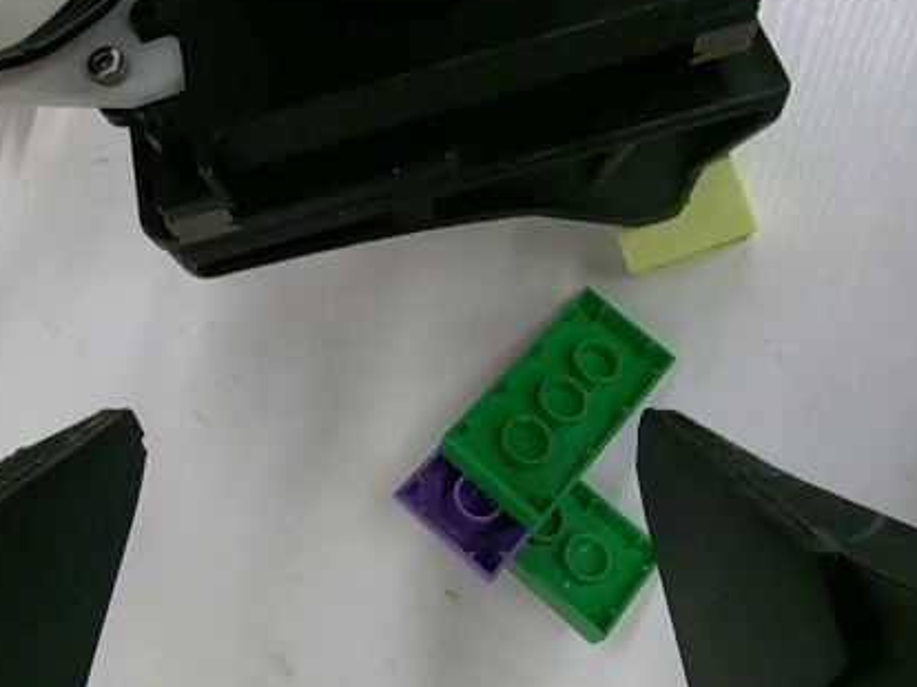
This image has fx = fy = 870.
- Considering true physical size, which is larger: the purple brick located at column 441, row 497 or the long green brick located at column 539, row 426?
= long green brick
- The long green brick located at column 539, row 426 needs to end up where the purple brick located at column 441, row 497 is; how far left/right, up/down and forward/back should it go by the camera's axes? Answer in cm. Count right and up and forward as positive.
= -2.5, -1.8, -0.1
